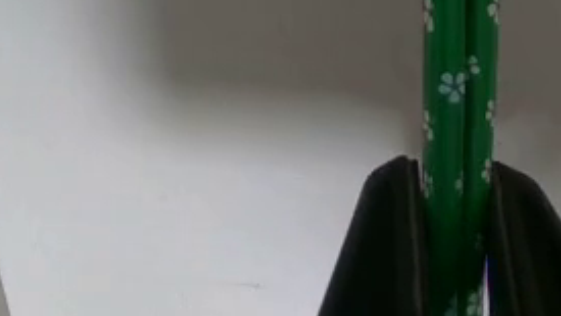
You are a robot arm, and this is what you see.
Depth to point 339,190, please. Reply in plain English. Looks like 154 mm.
How far apart, point to point, are point 339,190 and point 268,113? Reply in plain English. About 24 mm.
What is the direct line distance between point 555,180 and point 227,111? Reply in plain English. About 74 mm apart.
